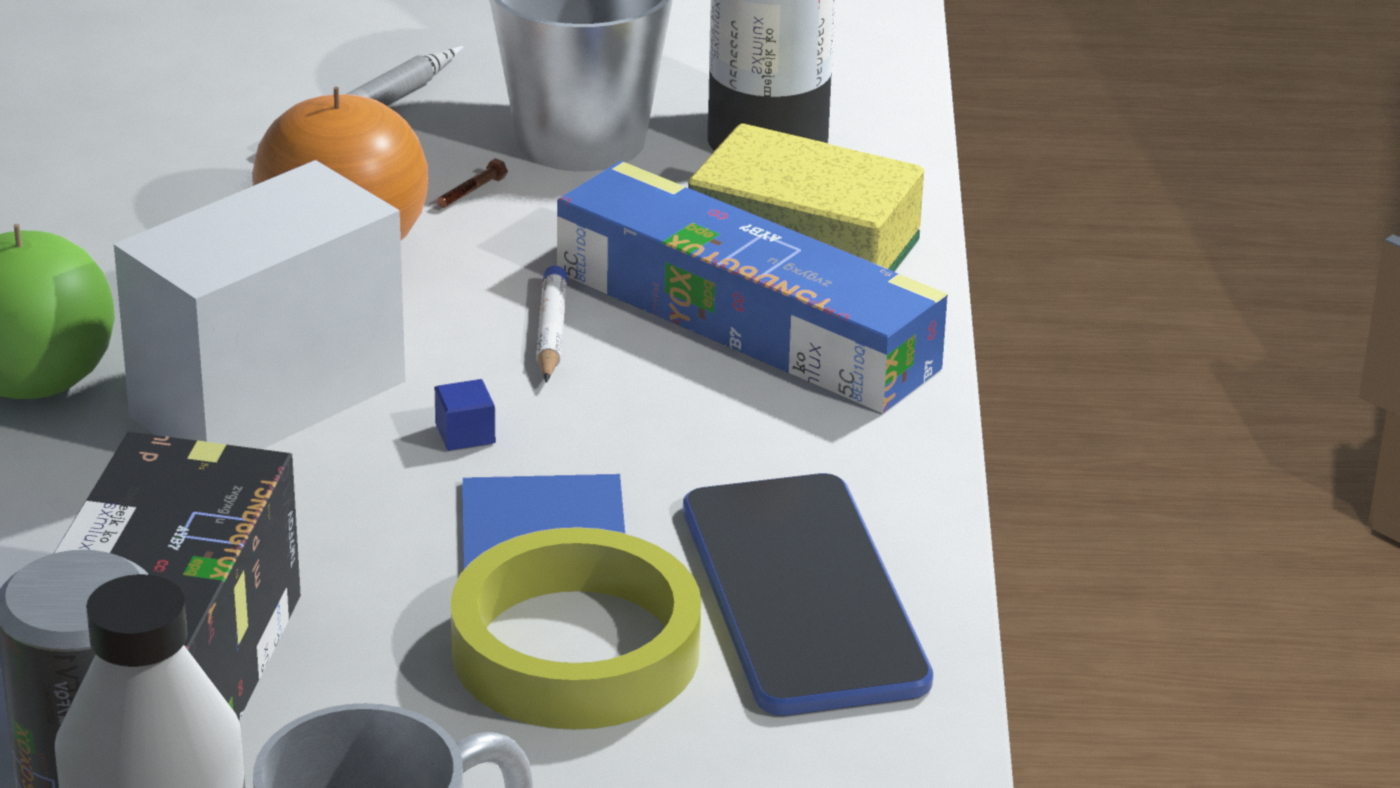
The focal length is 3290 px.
[request] How far apart, point to point, are the pen at column 551, row 320 and the cube at column 465, row 414? Tell me briefly.
[reply] Approximately 0.3 ft.
[request] Measure how far the box at column 753, row 285 and the sponge at column 819, row 191 are from each other. Answer in a sentence.
[reply] It's about 0.3 ft.
[request] Distance of the cube at column 465, row 414 from the lens? Answer in a sentence.
[reply] The camera is 4.5 ft from the cube at column 465, row 414.
[request] How far away from the viewer does the sponge at column 819, row 191 sit? Tell me briefly.
[reply] Somewhere near 4.9 ft.
[request] Let me know the depth of the pen at column 551, row 320. Answer in a sentence.
[reply] The camera is 4.8 ft from the pen at column 551, row 320.
[request] what depth is the box at column 753, row 285 at
Tell me briefly.
[reply] 4.7 ft, roughly.
[request] Which of the point at column 194, row 102 and the point at column 392, row 297 is at the front, depth-wise? Tell me briefly.
[reply] Looks like the point at column 392, row 297.
